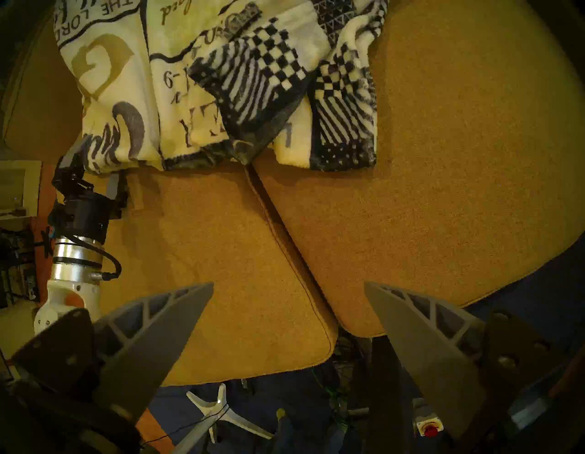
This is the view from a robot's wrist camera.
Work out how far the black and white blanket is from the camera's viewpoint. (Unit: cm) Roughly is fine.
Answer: 31 centimeters
